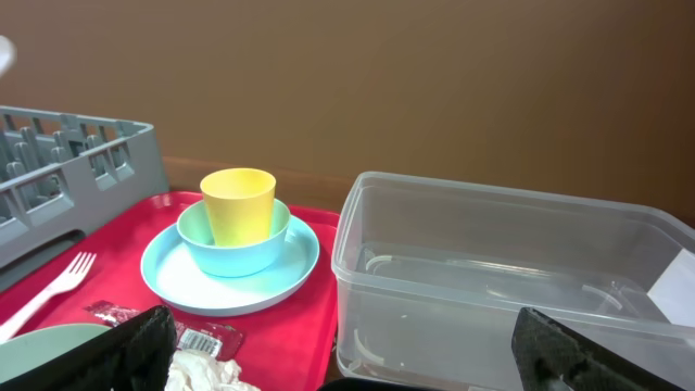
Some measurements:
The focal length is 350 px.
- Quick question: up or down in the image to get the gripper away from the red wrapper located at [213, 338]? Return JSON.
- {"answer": "up"}
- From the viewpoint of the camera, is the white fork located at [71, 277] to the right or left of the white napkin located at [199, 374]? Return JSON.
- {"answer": "left"}
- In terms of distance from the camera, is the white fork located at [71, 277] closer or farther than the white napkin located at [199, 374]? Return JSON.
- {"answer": "farther"}
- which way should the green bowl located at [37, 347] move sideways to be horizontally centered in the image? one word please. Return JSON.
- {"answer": "right"}
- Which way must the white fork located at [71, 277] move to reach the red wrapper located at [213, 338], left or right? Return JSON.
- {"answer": "right"}
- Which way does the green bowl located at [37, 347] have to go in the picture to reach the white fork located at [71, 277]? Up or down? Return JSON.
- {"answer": "up"}
